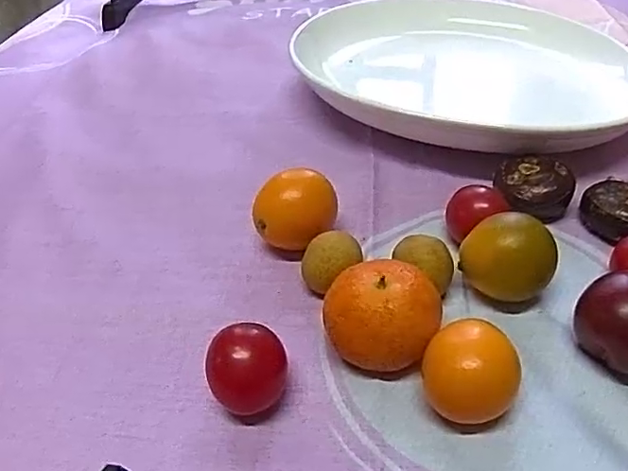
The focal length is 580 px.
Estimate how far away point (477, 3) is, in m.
0.457
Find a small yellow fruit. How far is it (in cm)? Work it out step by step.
Location: (332, 253)
Edge pixels: (303, 278), (353, 236)
Size in pixels = sqrt((353 - 303)**2 + (278 - 236)**2) = 65 px
Actual size ~ 2.8 cm
Distance = focal length * actual size / size in pixels = 580 * 2.8 / 65 = 25.0 cm
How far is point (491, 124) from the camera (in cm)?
28.1
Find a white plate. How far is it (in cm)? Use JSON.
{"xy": [437, 69], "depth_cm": 39.8}
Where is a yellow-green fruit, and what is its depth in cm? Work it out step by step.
Location: (511, 249)
Edge pixels: (477, 289), (543, 224)
Size in pixels = sqrt((543 - 477)**2 + (289 - 224)**2) = 93 px
Actual size ~ 3.9 cm
Distance = focal length * actual size / size in pixels = 580 * 3.9 / 93 = 24.3 cm
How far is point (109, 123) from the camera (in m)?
0.354
